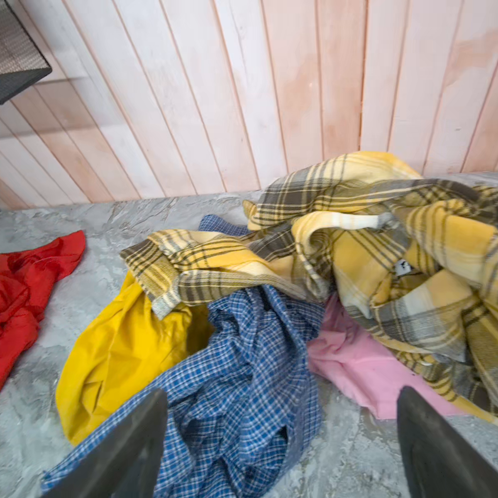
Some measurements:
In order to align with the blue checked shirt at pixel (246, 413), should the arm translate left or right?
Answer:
left
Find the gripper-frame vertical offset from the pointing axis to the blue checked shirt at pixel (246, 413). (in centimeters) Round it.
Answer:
down 11 centimeters
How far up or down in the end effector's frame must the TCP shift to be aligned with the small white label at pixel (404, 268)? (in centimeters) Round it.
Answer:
down 8 centimeters
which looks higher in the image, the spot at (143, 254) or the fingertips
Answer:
the spot at (143, 254)
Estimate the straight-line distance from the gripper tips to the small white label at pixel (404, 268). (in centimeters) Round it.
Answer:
about 26 centimeters
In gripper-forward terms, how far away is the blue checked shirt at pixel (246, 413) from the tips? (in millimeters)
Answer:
about 67 millimeters
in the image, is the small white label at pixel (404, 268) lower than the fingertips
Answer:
no
